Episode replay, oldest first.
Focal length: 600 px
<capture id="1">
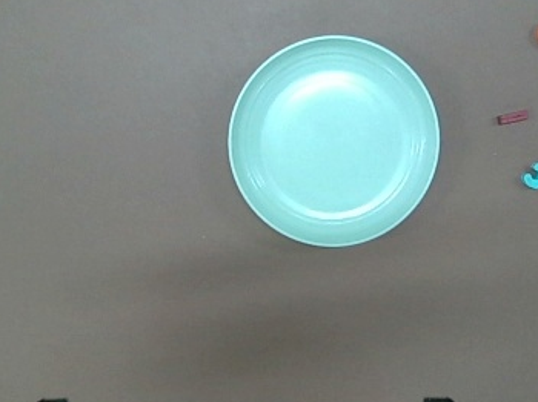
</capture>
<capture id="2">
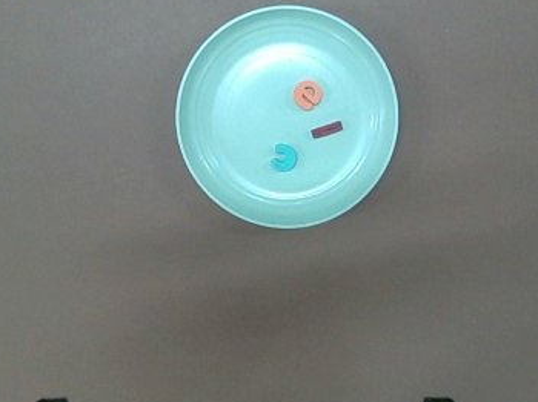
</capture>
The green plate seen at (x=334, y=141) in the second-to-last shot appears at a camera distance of 57.7 centimetres.
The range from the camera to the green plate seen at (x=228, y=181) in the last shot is 55.1 centimetres.
